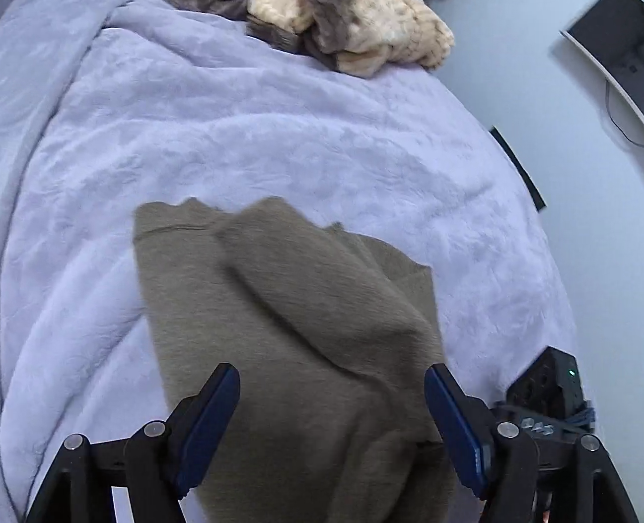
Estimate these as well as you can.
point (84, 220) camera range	8.6 inches.
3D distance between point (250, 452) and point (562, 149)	49.1 inches.
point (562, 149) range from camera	31.7 inches.
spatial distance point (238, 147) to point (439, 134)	12.0 inches.
